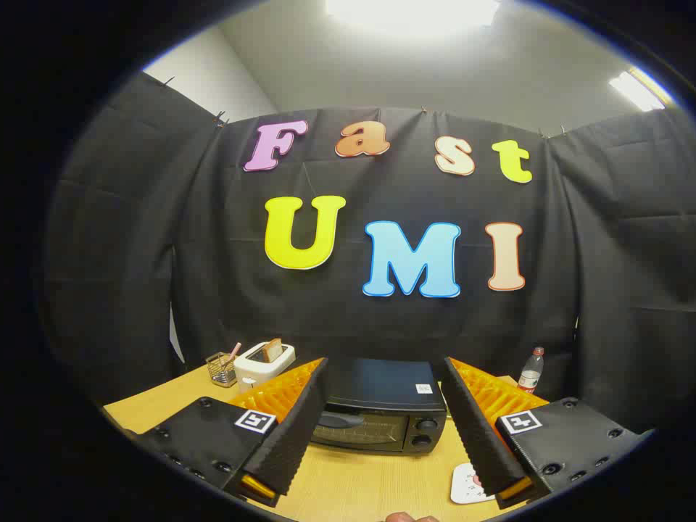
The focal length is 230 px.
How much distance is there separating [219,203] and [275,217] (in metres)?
0.323

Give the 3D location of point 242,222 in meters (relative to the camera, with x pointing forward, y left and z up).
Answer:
(0.862, 0.432, 0.176)

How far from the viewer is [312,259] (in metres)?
0.812

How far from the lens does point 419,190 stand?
2.664ft

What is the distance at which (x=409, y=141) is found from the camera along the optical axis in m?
0.848

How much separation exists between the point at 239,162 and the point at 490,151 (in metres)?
1.159

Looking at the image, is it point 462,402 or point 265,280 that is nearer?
point 462,402

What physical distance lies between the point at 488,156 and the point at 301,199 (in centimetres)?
83.3

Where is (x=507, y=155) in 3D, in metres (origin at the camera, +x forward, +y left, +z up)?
(0.789, -0.707, 0.583)

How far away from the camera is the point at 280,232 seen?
837 mm

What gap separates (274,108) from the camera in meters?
1.132

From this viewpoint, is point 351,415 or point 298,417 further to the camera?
point 351,415

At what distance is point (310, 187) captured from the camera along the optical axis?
85.5cm

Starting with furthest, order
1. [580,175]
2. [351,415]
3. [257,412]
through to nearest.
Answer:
[580,175] > [351,415] > [257,412]

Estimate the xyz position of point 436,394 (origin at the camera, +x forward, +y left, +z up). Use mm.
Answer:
(334, -146, -281)

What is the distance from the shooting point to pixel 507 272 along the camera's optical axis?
0.724 meters

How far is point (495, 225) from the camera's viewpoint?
75.2 cm

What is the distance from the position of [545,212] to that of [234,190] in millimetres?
1356

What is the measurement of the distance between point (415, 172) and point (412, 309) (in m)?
0.593

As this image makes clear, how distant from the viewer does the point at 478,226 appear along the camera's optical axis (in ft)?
2.511

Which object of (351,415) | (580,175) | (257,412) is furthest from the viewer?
(580,175)

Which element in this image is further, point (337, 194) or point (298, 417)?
point (337, 194)

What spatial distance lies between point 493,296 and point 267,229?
0.895 m
